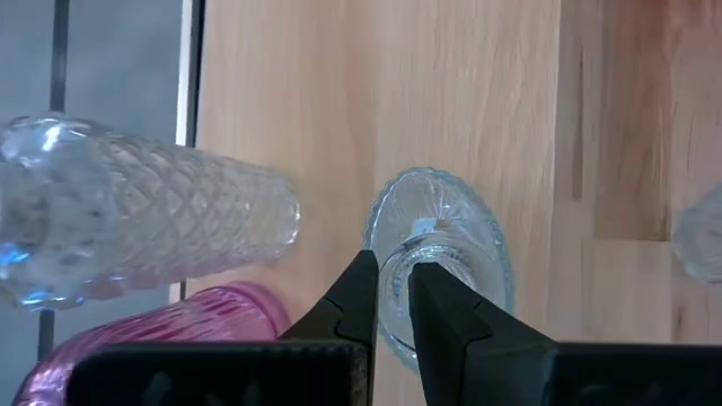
The distance from the camera to pixel (692,164) is 7.7 in.
The distance from the camera to pixel (98,283) is 4.0 in.
Pixel (52,231) sits 3.4 in from the camera.
Looking through the camera, pixel (604,17) is about 8.2 in away.
In camera coordinates, pixel (399,88) has a depth of 7.5 in.
